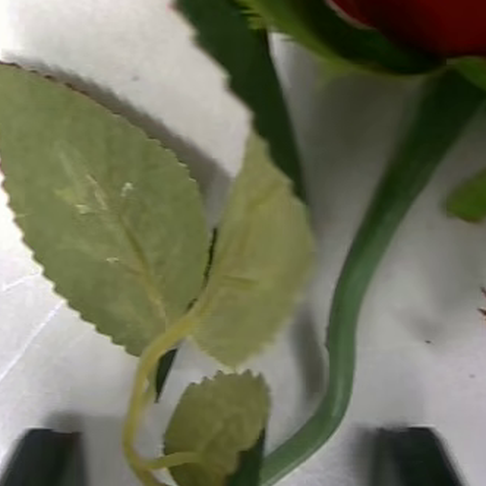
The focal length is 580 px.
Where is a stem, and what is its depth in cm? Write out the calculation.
Pixel: (369, 275)
Opposite edges: (280, 477), (460, 81)
Span in the image = √((460 - 280)² + (477 - 81)²) = 435 px
Physical span ≈ 7.5 cm
Depth = focal length × physical span / span in the image = 580 × 7.5 / 435 = 10.0 cm
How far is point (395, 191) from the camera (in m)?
0.095
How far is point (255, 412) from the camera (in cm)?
10.0
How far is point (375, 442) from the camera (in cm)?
10.2
